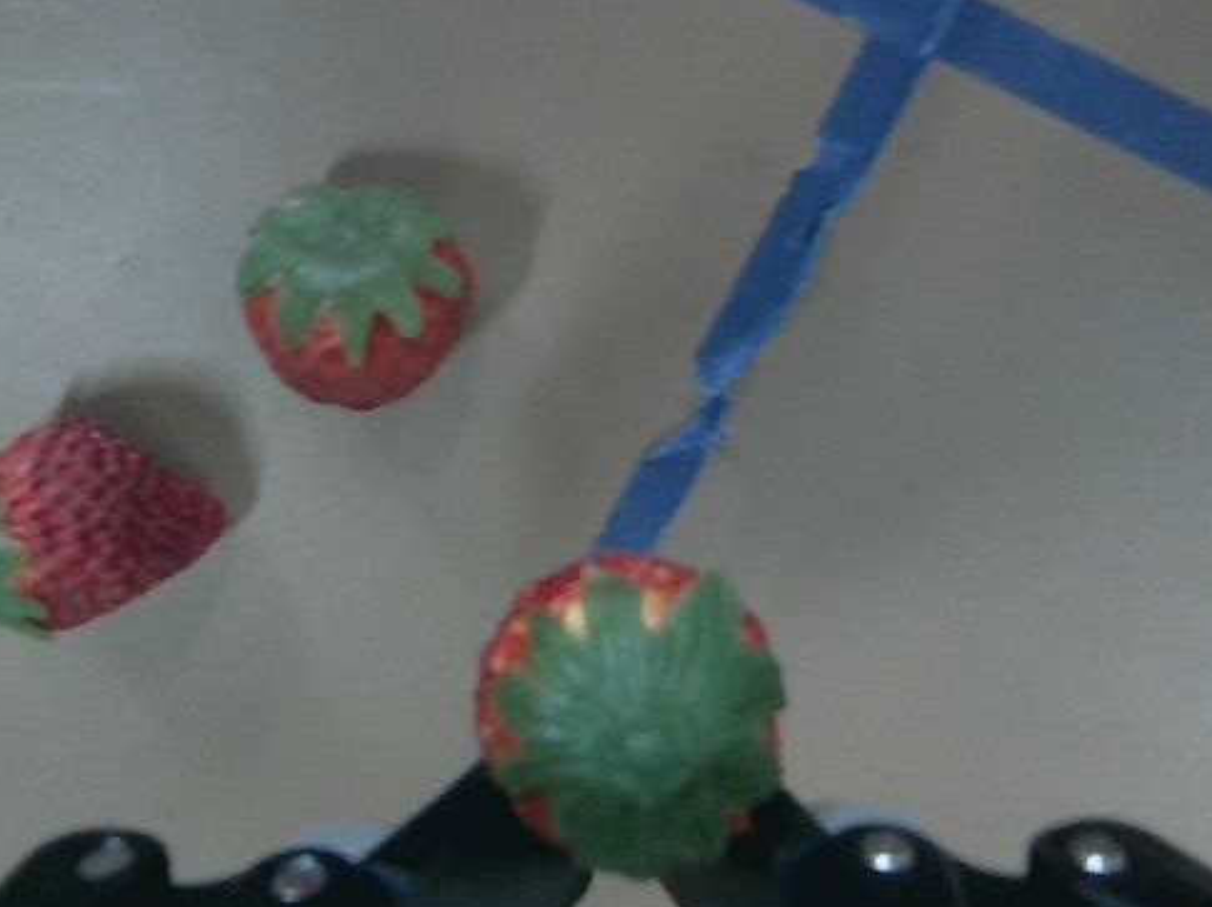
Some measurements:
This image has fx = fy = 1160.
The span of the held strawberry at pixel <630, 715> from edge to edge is 32 mm.
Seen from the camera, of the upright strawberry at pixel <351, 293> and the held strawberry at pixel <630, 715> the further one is the upright strawberry.
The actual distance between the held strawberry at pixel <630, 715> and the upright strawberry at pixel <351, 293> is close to 64 mm.
